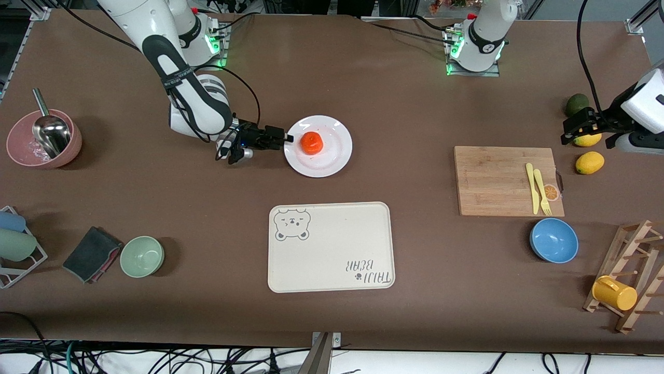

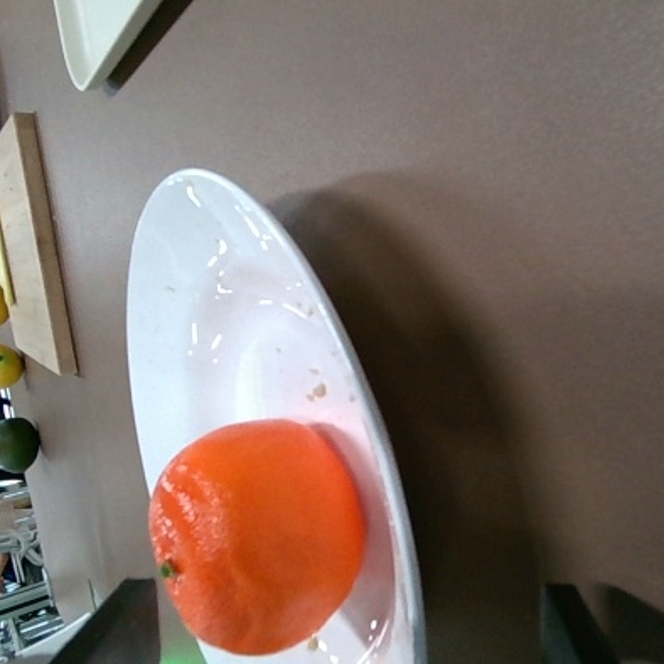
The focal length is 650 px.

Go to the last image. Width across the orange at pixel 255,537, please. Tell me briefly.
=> 6.3 cm
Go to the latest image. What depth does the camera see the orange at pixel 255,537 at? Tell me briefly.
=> Somewhere near 18.5 cm.
